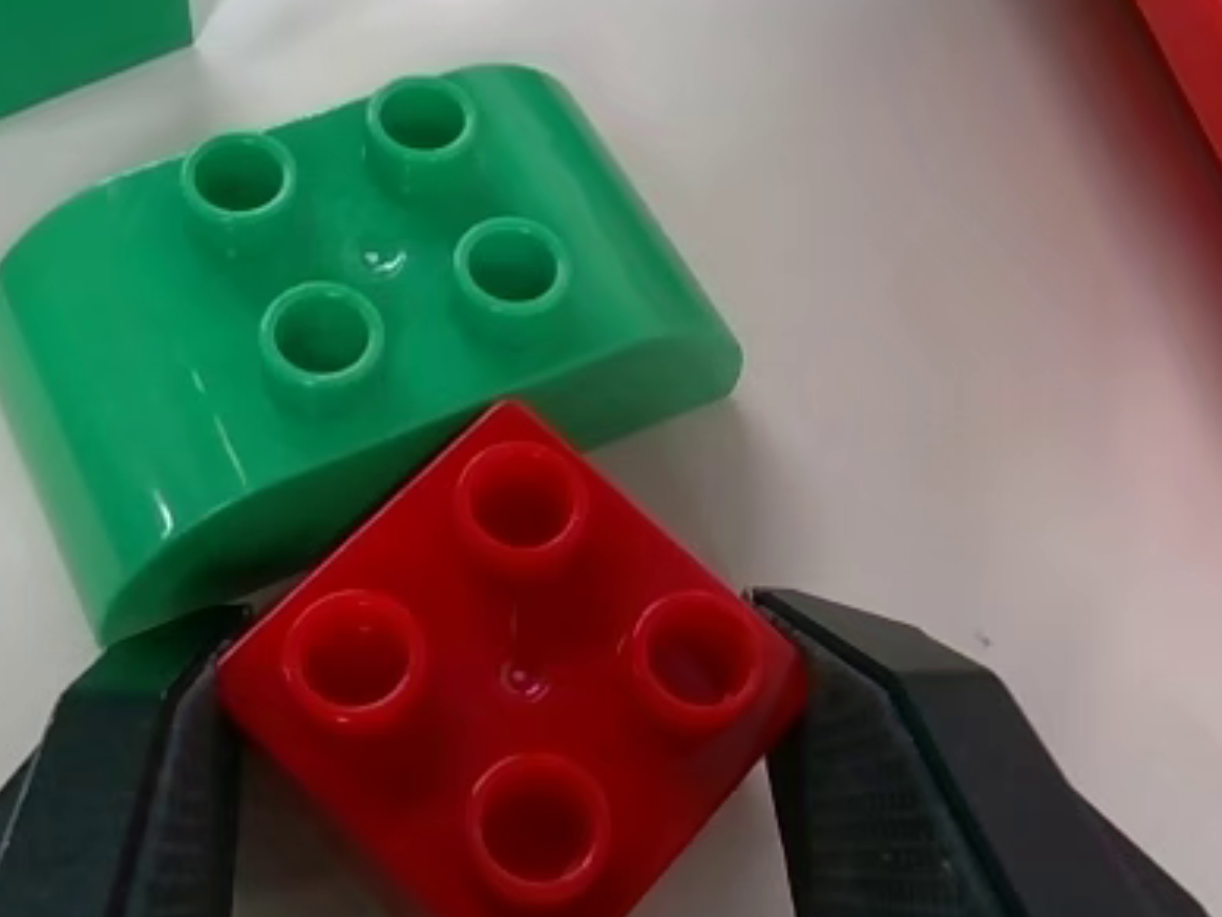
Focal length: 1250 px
In camera coordinates, the small red block @ x=521, y=694 has a depth of 8.5 cm.
Edge to edge, the small red block @ x=521, y=694 spans 3.1 cm.
Seen from the camera, the rounded green block @ x=351, y=335 lies at a depth of 9.3 cm.
